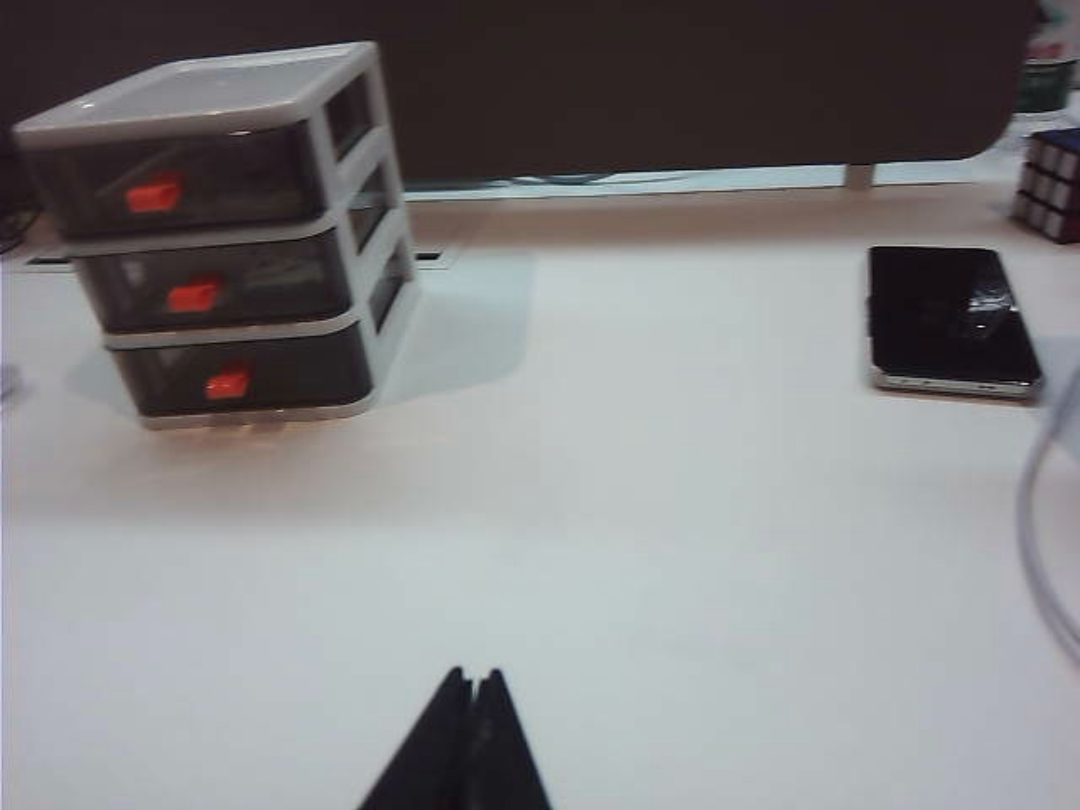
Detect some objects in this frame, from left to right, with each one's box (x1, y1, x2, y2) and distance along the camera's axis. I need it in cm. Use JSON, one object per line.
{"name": "small plastic drawer unit", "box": [15, 42, 417, 427], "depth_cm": 35.9}
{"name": "black smartphone", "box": [869, 246, 1043, 398], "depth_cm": 41.1}

